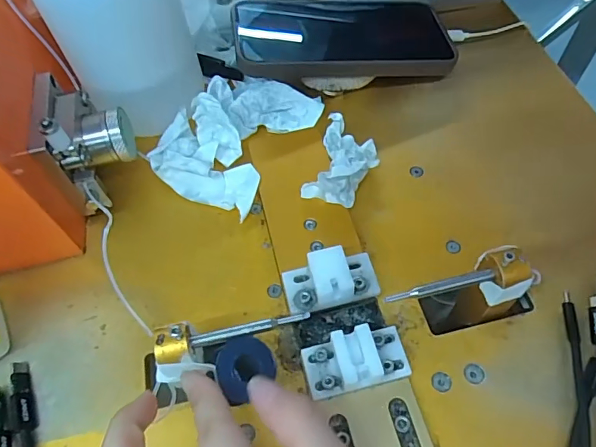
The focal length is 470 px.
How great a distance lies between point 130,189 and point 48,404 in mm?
140

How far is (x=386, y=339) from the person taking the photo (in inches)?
9.56

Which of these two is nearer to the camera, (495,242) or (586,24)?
(495,242)

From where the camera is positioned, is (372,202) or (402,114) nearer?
(372,202)

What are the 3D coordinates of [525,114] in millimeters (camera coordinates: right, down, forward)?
(168, -81, 348)

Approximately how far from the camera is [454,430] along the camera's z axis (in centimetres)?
23.2

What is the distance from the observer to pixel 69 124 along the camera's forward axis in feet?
0.935

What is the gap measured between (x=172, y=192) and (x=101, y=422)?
145mm

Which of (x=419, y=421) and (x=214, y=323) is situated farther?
(x=214, y=323)

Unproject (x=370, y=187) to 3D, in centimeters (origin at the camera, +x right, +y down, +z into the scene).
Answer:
(4.7, -2.4, 30.9)

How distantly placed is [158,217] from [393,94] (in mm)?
194

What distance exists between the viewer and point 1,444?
233mm

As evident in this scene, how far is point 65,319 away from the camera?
0.275 metres

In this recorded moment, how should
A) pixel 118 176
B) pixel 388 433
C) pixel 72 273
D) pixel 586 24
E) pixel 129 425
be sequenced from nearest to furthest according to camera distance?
pixel 129 425 → pixel 388 433 → pixel 72 273 → pixel 118 176 → pixel 586 24

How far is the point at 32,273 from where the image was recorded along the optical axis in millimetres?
292

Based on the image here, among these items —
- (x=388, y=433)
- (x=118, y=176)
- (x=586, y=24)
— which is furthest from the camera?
(x=586, y=24)

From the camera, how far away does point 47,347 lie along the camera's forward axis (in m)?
0.266

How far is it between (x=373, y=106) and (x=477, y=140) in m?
0.078

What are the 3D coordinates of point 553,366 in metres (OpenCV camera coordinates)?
(0.130, 0.073, 0.241)

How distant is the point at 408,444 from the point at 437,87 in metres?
0.251

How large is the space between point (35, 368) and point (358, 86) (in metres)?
0.277

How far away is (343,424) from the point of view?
229mm

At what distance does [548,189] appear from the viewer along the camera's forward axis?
1.003 feet
